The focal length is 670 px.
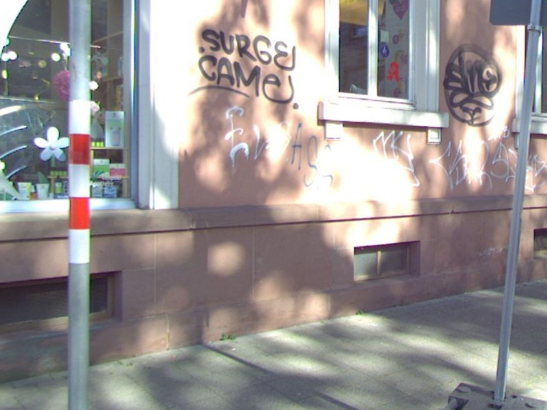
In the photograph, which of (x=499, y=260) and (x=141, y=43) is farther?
(x=499, y=260)

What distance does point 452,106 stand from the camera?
19.9ft

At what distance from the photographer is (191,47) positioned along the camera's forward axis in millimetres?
4641

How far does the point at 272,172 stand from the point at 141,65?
119 centimetres

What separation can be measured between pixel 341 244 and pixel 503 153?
7.64ft

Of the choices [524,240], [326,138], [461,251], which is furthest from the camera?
[524,240]

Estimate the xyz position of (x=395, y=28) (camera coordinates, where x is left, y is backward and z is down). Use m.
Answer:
(-1.18, -6.37, -1.65)

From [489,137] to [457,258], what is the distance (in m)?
1.24

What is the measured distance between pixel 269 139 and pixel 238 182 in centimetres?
40

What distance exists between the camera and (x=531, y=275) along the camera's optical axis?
6.83 m

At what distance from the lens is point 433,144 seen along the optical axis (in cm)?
604

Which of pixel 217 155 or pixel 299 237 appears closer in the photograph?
pixel 217 155

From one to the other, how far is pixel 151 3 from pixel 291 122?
4.33 feet

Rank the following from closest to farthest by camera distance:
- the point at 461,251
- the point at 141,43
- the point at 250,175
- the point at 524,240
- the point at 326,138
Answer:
the point at 141,43 → the point at 250,175 → the point at 326,138 → the point at 461,251 → the point at 524,240

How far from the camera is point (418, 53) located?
20.0 feet

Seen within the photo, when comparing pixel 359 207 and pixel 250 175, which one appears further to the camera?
pixel 359 207

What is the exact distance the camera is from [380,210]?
5.57 meters

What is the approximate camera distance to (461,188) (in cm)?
627

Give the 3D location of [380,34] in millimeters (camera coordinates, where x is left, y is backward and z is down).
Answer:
(-945, -5860, -1452)

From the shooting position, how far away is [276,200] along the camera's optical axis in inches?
201

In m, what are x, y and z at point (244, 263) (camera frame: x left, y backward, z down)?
(0.19, -4.89, 0.40)

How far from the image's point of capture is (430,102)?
19.7 ft

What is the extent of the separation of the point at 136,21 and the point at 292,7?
3.88 feet
